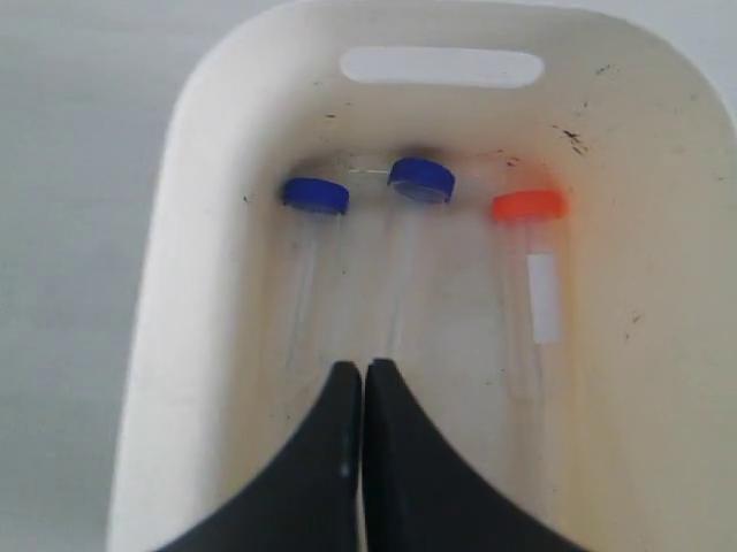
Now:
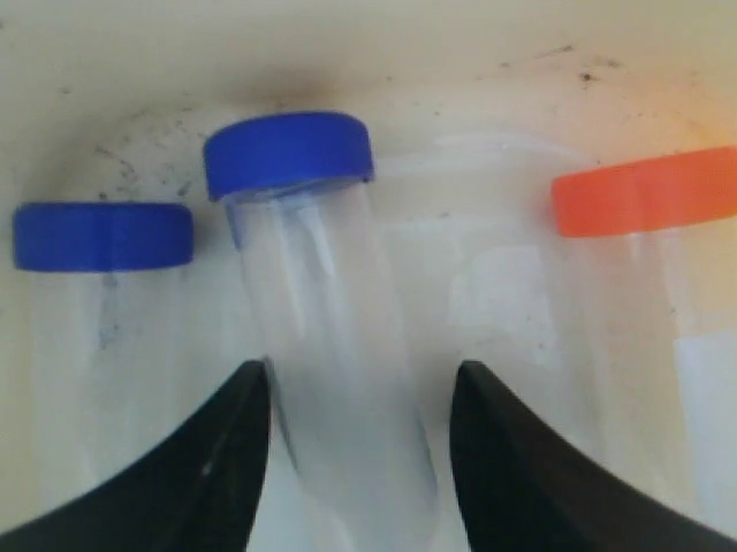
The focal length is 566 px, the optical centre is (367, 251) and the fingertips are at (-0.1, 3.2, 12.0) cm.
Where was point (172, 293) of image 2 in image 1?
[336, 227]
